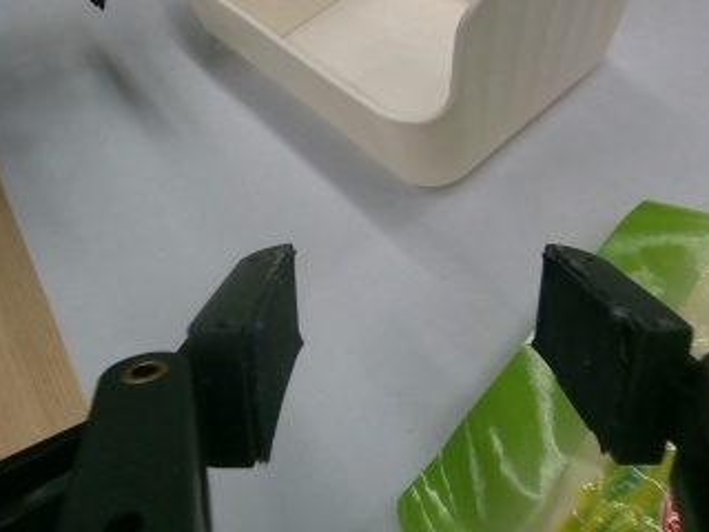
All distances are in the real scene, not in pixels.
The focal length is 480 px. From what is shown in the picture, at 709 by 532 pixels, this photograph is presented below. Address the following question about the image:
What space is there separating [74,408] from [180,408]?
17.7 cm

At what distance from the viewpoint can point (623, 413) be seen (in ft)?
0.23

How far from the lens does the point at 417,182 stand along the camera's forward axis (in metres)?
0.20

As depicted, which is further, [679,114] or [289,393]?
[679,114]

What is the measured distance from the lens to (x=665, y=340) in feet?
0.22

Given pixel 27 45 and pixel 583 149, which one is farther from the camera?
pixel 27 45

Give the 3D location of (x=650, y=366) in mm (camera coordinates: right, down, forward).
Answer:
(45, 15, 69)

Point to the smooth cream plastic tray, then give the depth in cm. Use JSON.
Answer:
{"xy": [510, 78], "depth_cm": 17.3}

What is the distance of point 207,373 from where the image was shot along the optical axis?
2.86 inches

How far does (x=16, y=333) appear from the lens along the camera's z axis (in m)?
0.24

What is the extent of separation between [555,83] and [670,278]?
0.10 m

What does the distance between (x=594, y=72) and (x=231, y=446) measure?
23.7 cm

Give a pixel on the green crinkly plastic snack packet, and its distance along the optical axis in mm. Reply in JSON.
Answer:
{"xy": [699, 289], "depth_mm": 142}

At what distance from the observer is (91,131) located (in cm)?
29.7

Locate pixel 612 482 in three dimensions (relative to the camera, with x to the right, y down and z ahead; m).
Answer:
(0.074, 0.062, 0.132)

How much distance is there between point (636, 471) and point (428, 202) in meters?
0.13

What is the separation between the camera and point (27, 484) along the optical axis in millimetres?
64

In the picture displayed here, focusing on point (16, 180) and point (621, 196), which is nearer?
point (621, 196)

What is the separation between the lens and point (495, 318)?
17.4cm
